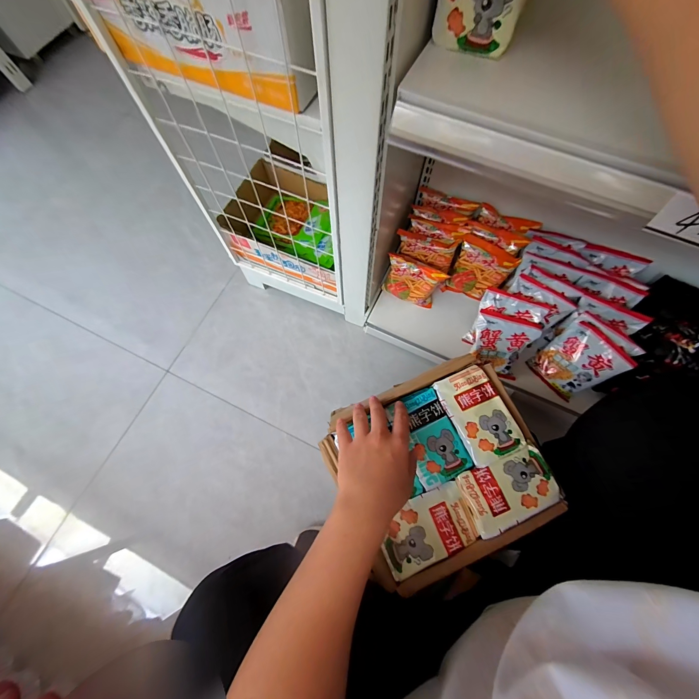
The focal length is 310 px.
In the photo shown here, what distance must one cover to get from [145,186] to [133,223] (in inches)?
9.02

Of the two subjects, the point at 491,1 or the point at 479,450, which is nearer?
the point at 491,1

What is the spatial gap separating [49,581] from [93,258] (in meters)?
0.89

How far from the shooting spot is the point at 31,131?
126.2 centimetres

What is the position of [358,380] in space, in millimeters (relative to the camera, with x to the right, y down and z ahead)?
(26, 87, 859)

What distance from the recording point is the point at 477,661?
297mm

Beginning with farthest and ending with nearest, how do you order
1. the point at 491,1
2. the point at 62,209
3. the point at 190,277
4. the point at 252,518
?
the point at 62,209 → the point at 190,277 → the point at 252,518 → the point at 491,1

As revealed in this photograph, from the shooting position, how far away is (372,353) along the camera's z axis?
87.3cm

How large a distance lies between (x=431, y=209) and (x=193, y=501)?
93.8 centimetres

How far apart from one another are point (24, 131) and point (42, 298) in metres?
0.90

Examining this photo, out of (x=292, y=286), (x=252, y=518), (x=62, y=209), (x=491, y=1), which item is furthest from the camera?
(x=62, y=209)

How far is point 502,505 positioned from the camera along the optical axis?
426 mm

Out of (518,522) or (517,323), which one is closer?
(518,522)

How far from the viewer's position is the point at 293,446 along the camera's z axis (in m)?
0.81

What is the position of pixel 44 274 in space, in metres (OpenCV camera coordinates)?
(-0.927, -0.228, 0.931)

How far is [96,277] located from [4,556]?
81.2 cm

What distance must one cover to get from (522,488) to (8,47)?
210.8cm

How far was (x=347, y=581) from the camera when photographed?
11.42 inches

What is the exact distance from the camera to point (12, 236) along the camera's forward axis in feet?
3.40

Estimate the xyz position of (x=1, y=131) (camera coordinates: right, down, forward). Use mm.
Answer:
(-1359, -851, 1196)

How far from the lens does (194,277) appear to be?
0.96m

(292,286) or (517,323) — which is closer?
(517,323)

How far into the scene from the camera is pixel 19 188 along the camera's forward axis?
3.895 ft
